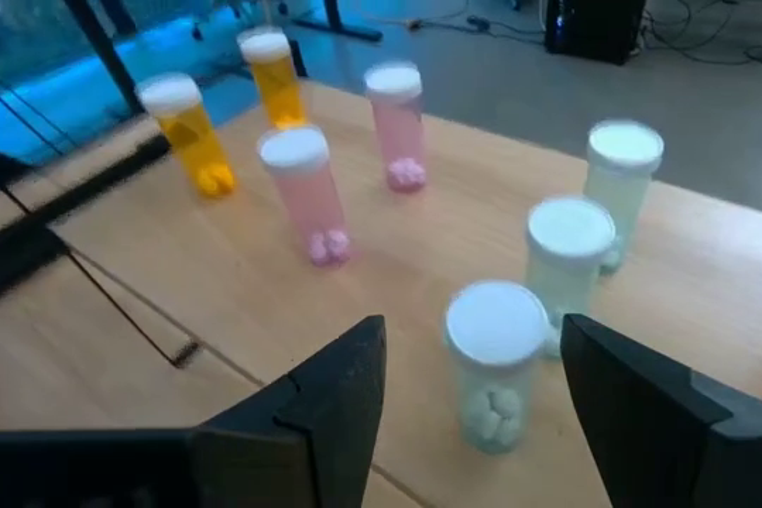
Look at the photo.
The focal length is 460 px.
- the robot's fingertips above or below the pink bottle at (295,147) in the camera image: below
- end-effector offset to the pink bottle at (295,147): 67 mm left / 32 mm up / 86 mm forward
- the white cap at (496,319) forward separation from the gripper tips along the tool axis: 8 mm
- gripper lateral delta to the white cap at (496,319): 4 mm right
